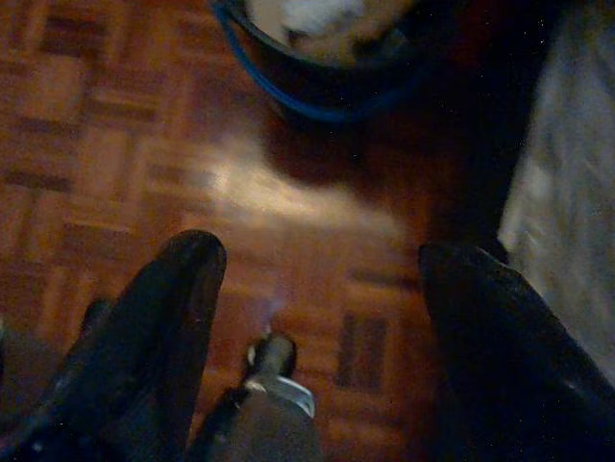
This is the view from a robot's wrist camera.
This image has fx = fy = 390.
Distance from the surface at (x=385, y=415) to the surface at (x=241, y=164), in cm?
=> 47.1cm
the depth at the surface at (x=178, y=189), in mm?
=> 632mm
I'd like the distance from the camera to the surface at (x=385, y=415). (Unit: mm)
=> 615mm
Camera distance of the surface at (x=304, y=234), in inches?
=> 24.9in
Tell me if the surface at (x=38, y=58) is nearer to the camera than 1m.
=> Yes
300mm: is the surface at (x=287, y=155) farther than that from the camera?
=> Yes
